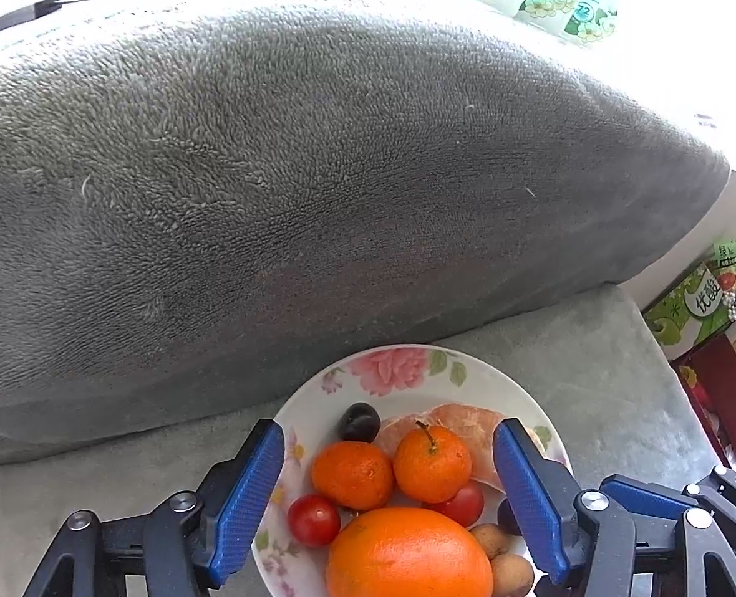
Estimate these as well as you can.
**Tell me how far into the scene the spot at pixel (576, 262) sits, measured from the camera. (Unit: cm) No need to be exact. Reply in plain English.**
Around 24 cm.

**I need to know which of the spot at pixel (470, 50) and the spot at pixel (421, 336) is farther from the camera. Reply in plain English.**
The spot at pixel (421, 336) sits farther back.

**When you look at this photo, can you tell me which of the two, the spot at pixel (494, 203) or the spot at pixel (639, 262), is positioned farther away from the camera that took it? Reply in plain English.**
I think the spot at pixel (639, 262).

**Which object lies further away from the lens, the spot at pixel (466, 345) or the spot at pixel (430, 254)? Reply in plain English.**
The spot at pixel (466, 345) is the farther one.

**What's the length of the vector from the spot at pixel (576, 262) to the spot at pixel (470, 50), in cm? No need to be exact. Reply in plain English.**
~19 cm

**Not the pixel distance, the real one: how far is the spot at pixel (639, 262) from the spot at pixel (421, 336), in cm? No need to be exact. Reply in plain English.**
Straight line: 23 cm.

